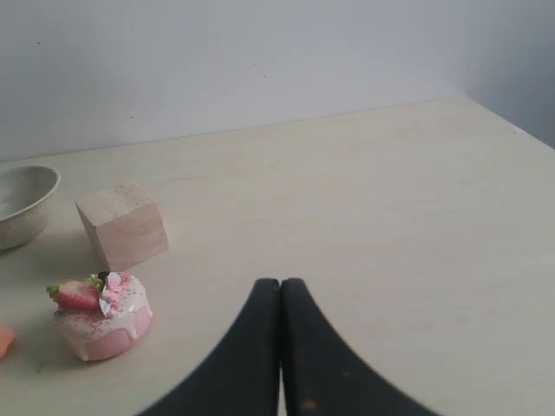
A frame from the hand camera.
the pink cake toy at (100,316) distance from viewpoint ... 12.3in
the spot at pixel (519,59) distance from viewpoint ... 27.4in
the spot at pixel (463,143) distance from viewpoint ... 22.7in
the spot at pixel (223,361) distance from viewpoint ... 3.0in
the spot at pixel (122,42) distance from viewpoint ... 23.4in
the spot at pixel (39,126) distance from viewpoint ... 25.4in
